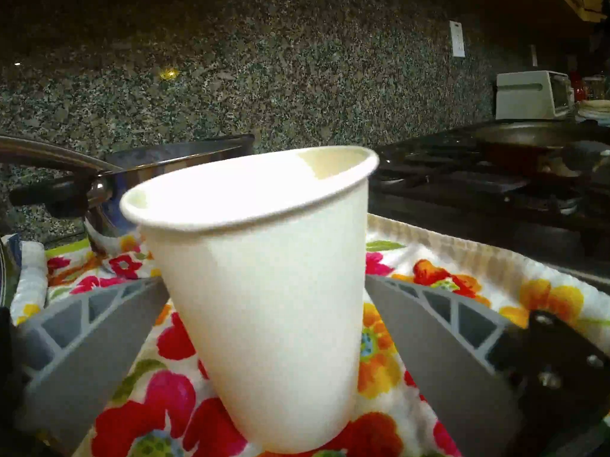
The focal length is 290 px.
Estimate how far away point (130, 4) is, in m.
0.42
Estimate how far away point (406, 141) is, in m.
0.65
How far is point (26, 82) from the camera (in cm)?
37.3
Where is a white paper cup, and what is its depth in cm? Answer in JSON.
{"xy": [255, 239], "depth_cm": 5.8}
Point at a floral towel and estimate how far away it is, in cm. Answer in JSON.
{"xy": [165, 436], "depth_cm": 10.7}
